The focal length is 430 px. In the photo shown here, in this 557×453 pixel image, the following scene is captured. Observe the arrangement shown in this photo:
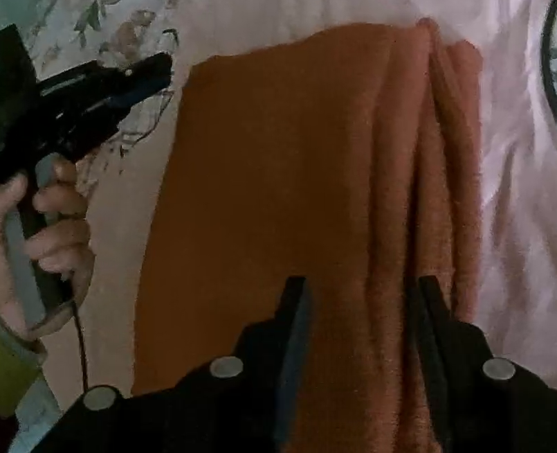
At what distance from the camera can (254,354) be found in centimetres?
9.3

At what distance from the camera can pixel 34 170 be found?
0.864 feet

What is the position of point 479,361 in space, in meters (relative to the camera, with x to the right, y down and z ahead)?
(0.042, 0.030, 0.081)

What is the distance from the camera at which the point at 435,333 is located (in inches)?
3.65

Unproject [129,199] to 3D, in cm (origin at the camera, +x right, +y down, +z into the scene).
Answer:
(-16.3, -2.5, 44.4)

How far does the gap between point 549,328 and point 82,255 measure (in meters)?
0.270

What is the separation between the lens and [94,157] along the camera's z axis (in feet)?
1.909

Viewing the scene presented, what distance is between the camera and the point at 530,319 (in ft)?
0.466

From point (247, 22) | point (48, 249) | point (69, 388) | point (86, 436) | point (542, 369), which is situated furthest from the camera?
point (69, 388)

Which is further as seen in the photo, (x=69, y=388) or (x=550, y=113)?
(x=69, y=388)

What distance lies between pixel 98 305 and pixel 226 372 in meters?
0.392

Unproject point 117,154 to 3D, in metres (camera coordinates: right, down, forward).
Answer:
(-0.211, -0.088, 0.523)

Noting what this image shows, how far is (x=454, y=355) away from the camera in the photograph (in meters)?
0.084

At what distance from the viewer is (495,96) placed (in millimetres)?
175

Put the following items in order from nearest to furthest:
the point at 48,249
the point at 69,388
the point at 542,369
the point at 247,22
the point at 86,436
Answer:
the point at 86,436
the point at 542,369
the point at 48,249
the point at 247,22
the point at 69,388

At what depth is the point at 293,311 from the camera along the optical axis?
0.106m

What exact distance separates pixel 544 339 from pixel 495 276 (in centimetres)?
3.5

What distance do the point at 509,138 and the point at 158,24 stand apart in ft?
1.603

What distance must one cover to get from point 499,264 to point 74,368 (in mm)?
467

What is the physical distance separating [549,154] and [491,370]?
122mm

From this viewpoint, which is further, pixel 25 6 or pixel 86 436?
pixel 25 6

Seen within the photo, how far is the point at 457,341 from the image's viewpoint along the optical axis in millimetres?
89

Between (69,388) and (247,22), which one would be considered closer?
(247,22)
